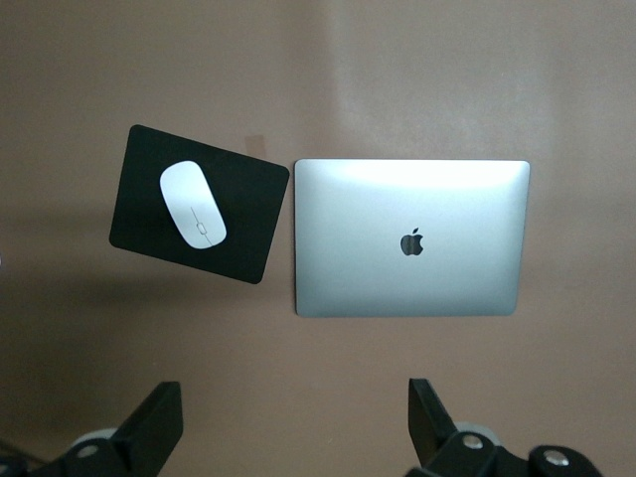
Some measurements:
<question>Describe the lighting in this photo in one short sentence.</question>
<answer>The lighting is dim and uneven, with a soft glare near the top right and darker shadows on the left.</answer>
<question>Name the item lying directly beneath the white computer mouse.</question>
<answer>a black mouse pad</answer>
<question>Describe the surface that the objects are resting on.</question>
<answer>a plain brown, slightly shiny surface</answer>
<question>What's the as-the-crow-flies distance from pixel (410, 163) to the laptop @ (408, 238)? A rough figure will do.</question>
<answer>96 mm</answer>
